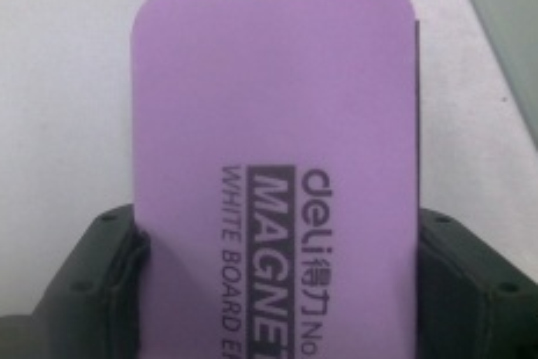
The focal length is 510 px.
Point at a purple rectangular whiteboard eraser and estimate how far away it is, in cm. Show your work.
Location: (274, 63)
Endpoints: (149, 232), (416, 232)
Size in pixels = 416 - 149 = 267 px
Real size ≈ 4.5 cm
Distance = focal length × real size / size in pixels = 510 × 4.5 / 267 = 8.6 cm
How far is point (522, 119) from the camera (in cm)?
13.5
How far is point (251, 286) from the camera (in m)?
0.086
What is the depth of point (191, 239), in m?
0.088
